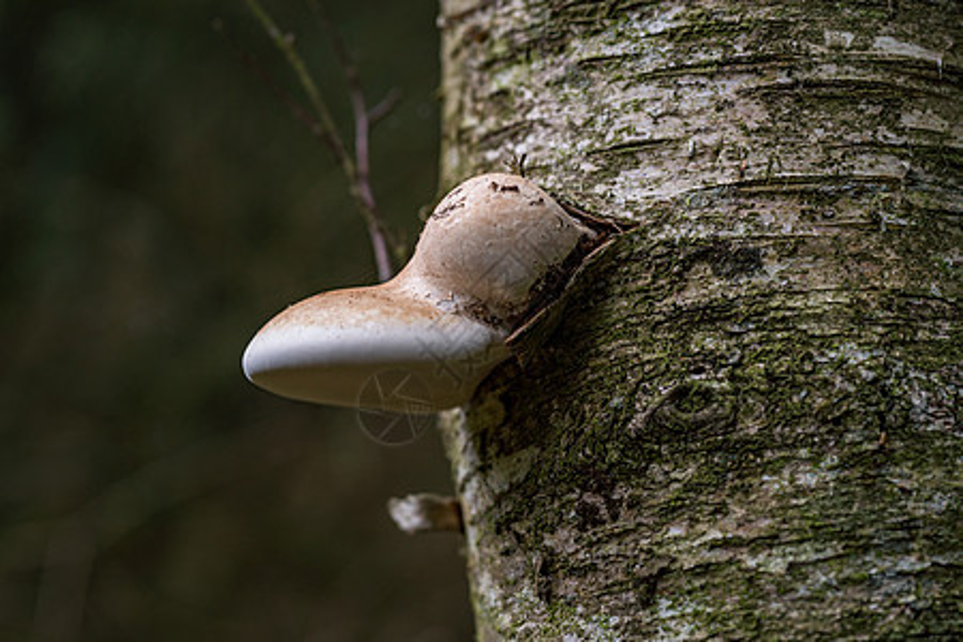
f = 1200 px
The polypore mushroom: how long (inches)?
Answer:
Approximately 5.1 in.
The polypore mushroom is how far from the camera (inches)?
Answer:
Approximately 17.7 in.
